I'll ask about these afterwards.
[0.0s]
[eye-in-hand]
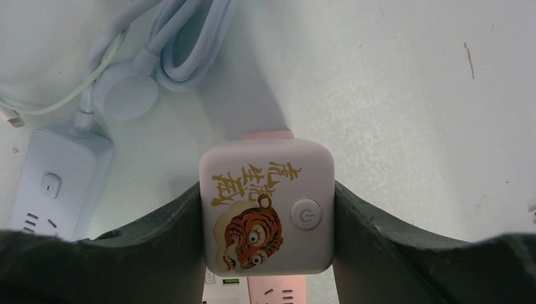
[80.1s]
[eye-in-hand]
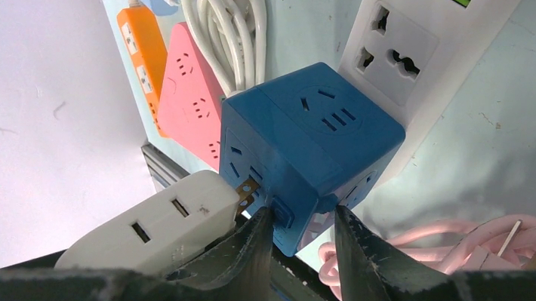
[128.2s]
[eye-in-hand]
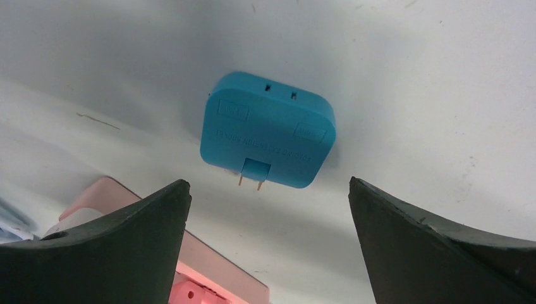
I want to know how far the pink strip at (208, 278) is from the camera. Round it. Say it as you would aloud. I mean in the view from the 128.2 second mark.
twenty-three centimetres
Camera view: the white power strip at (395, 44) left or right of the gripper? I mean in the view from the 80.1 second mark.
right
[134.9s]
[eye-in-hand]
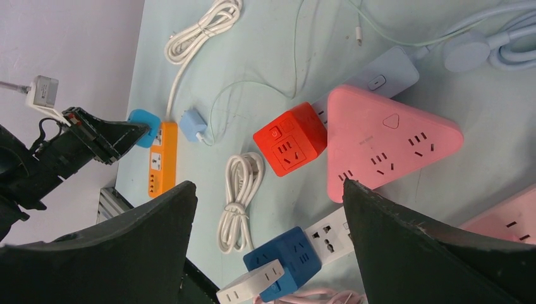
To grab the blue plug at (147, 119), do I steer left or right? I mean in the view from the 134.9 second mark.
left
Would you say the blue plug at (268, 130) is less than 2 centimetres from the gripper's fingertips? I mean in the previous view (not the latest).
no
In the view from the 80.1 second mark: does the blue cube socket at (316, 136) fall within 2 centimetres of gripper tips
no
